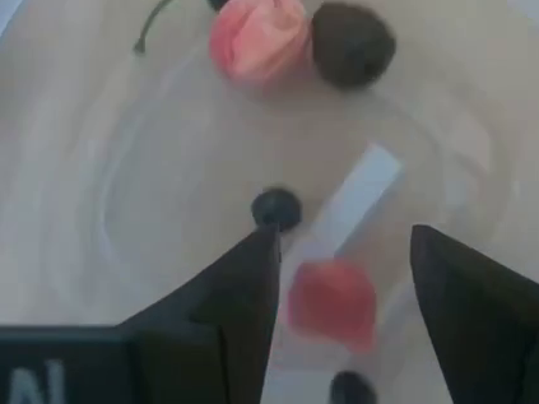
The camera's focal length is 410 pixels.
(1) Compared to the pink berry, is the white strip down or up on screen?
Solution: Down
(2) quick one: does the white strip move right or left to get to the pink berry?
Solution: Left
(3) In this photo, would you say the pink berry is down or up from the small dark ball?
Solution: Up
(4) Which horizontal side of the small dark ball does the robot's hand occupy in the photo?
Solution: Right
